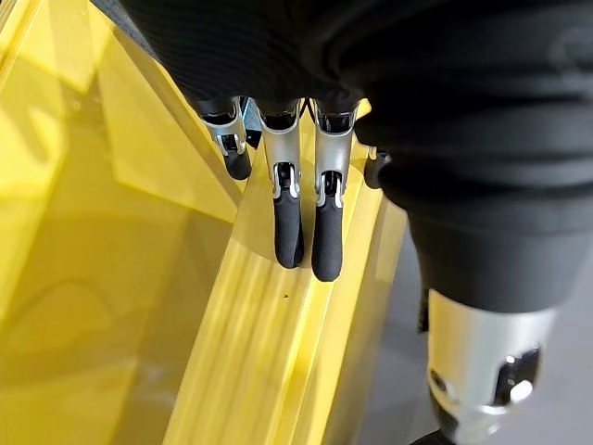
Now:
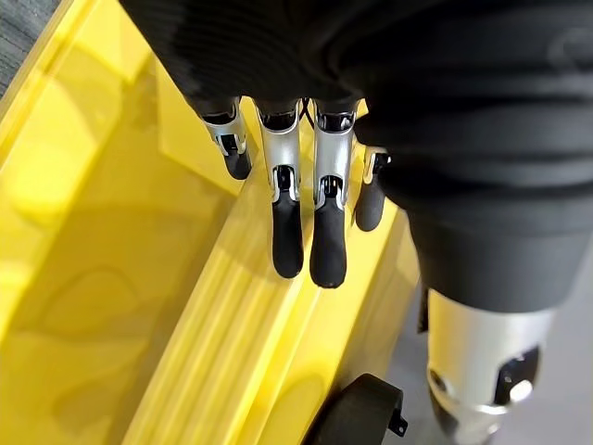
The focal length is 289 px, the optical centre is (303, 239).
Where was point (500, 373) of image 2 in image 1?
on the gripper
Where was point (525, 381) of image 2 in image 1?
on the gripper
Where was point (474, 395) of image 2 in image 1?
on the gripper
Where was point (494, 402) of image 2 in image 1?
on the gripper
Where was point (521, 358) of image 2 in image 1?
on the gripper
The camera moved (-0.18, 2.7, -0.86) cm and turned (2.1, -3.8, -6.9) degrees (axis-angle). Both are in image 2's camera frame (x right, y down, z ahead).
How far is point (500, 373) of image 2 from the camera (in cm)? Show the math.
Same point in image 1: it moves with the camera, so can't triangulate
Depth by eye ≈ 6.7 cm
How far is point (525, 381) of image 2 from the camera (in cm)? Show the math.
Same point in image 1: it moves with the camera, so can't triangulate
Depth by eye ≈ 6.7 cm
